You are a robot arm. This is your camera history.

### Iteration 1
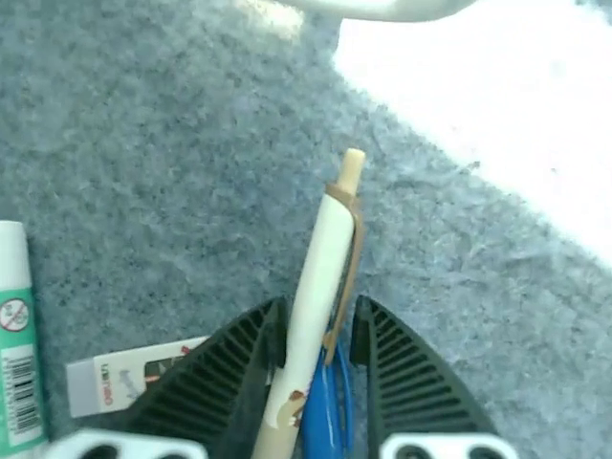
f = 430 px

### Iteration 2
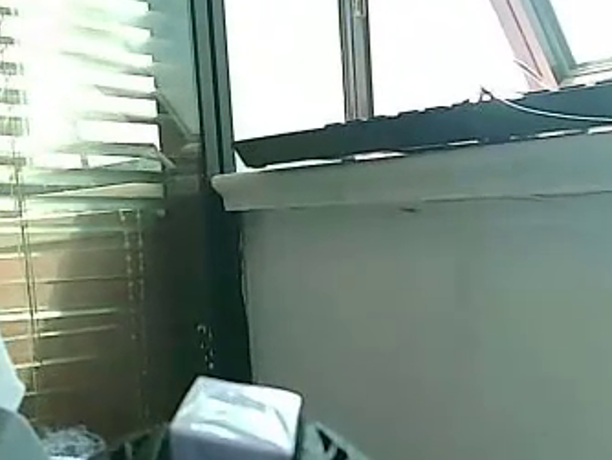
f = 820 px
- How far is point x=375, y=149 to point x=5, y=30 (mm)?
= 328
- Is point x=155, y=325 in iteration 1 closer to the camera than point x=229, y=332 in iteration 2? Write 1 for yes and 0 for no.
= 1
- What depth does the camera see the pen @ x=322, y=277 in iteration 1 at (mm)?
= 113
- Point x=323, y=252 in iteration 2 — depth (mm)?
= 663
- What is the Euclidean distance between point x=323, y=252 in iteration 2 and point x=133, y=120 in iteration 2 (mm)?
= 214
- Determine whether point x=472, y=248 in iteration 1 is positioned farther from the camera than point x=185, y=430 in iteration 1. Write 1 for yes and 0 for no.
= 1
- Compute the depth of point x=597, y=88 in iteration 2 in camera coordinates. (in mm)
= 431
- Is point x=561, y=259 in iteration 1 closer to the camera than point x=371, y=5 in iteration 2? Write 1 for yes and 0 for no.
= 1
